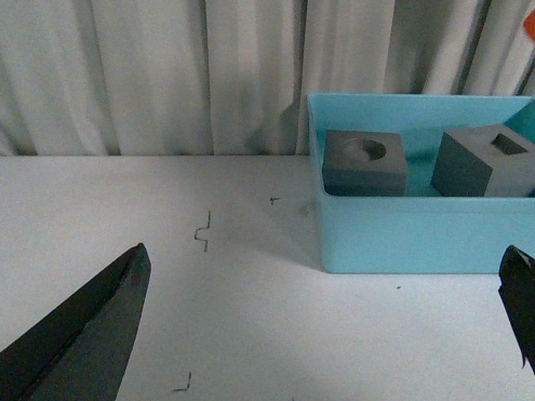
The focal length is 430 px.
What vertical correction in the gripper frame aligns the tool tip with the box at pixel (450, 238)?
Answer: down 19.8 cm
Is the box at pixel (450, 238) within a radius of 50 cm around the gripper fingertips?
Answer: yes
